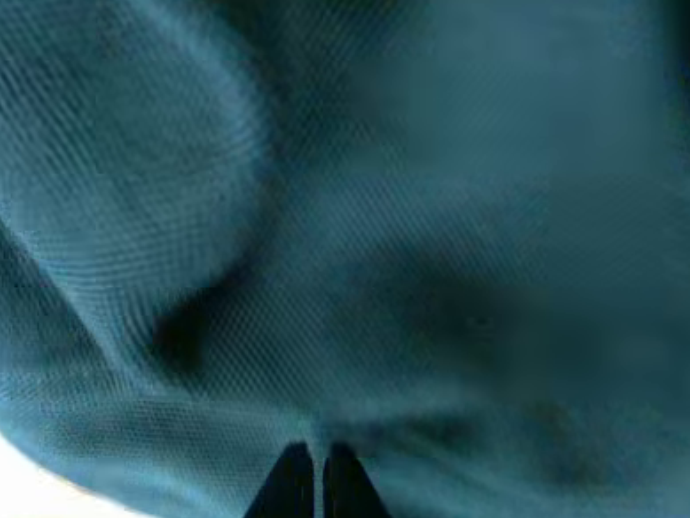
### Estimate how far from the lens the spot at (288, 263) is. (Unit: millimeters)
88 millimetres

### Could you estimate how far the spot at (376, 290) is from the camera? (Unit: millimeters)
90 millimetres

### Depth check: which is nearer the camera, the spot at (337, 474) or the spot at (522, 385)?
the spot at (337, 474)

